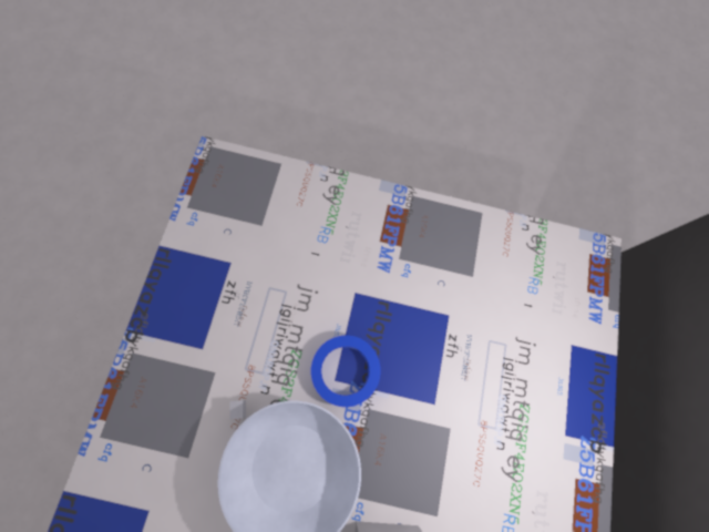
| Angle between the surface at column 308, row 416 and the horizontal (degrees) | 44° |
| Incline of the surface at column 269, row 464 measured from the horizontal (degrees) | 0° |
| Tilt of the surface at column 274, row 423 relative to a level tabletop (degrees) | 37° |
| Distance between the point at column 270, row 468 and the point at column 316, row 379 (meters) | 0.15 metres |
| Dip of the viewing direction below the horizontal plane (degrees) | 73° |
